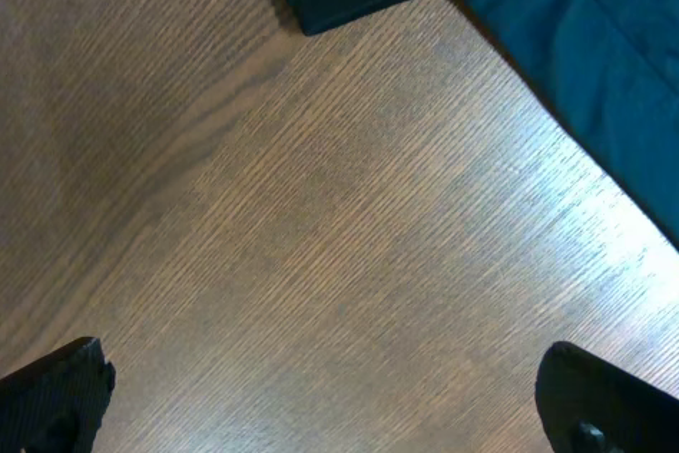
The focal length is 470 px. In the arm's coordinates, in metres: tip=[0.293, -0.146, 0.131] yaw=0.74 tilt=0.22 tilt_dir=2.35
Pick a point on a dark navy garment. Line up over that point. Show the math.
Dark navy garment: pixel (633, 20)
Spot straight below the gripper: (326, 204)
Offset right in the image: about 0.141 m
Offset up in the image: about 0.088 m
Image right, in the arm's axes = (cos(yaw), sin(yaw)) = (cos(0.74), sin(0.74)) = (0.738, 0.674)
Image up, in the arm's axes = (-sin(yaw), cos(yaw)) = (-0.674, 0.738)
Move = offset right * image right + offset up * image up = 0.141 * (0.738, 0.674) + 0.088 * (-0.674, 0.738) = (0.045, 0.160) m
Target = tip + move = (0.293, -0.146) + (0.045, 0.160) = (0.338, 0.014) m
Length of the move = sqrt(0.045^2 + 0.160^2) = 0.166 m
Lined up to begin with (within 0.02 m)? 0.166 >= 0.02, so no
